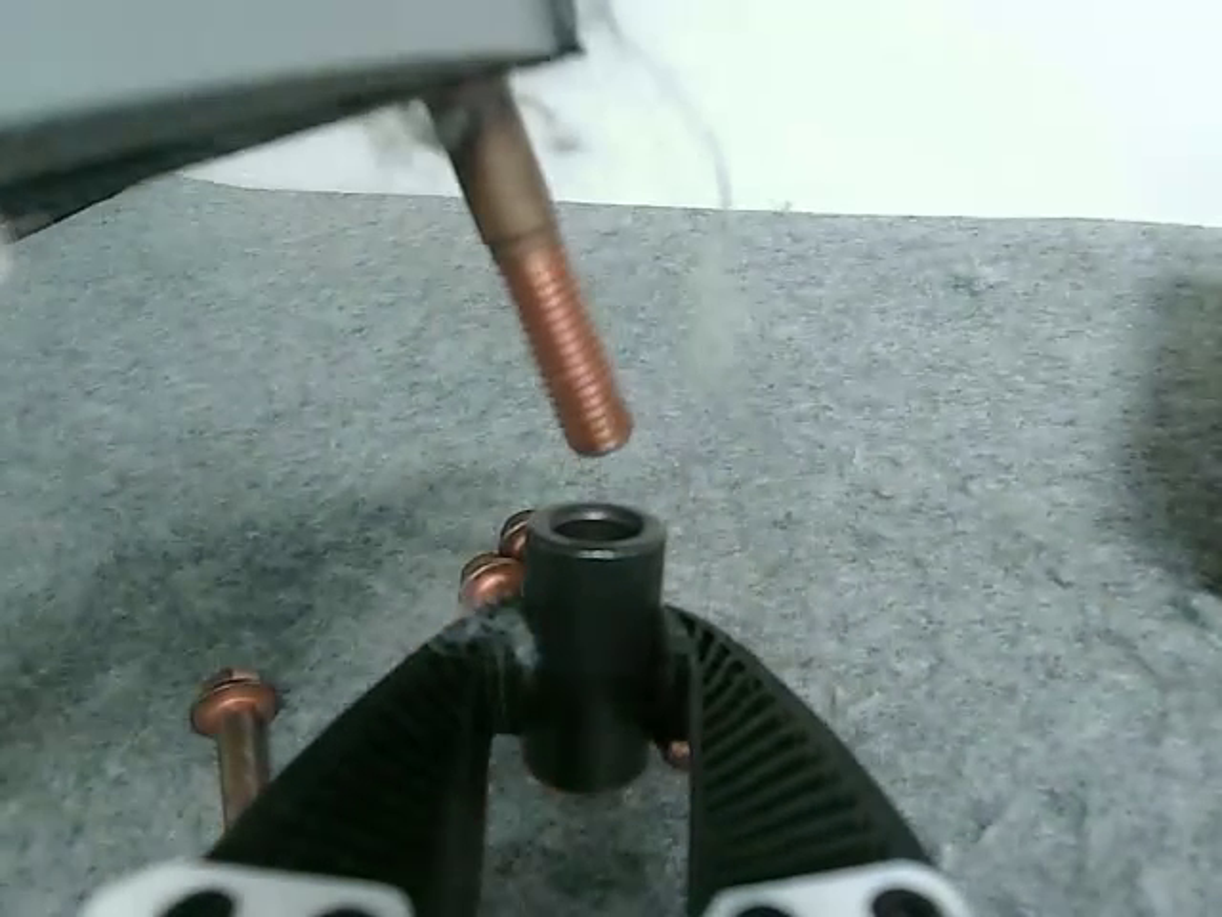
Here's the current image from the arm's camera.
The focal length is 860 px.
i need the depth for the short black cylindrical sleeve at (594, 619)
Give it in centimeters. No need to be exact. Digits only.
11
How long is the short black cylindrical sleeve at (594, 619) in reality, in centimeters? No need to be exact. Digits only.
4
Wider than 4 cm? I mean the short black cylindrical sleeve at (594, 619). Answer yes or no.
no
